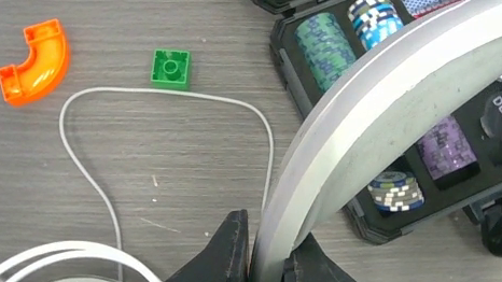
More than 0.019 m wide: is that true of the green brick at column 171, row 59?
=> yes
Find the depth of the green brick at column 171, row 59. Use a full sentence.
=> The green brick at column 171, row 59 appears at a camera distance of 0.422 m.
